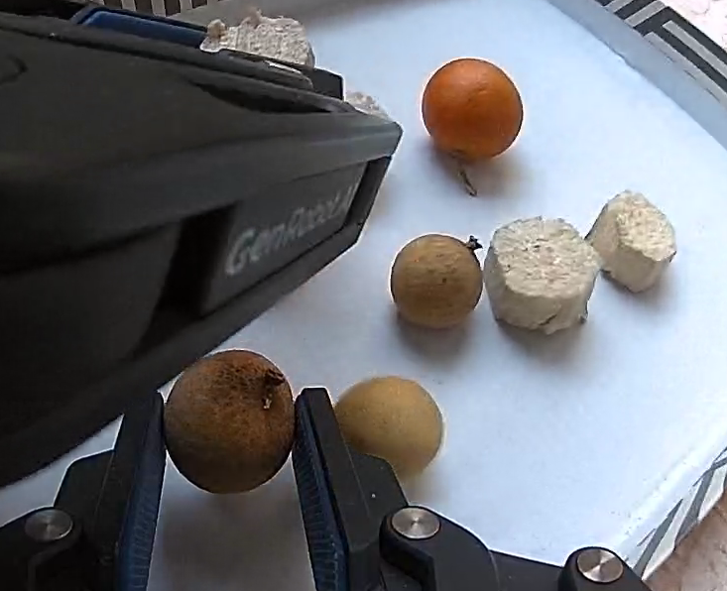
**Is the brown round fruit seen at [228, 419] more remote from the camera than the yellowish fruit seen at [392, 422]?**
Nope.

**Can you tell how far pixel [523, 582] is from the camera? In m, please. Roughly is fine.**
0.08 m from the camera.

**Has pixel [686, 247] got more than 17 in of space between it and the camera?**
Nope.

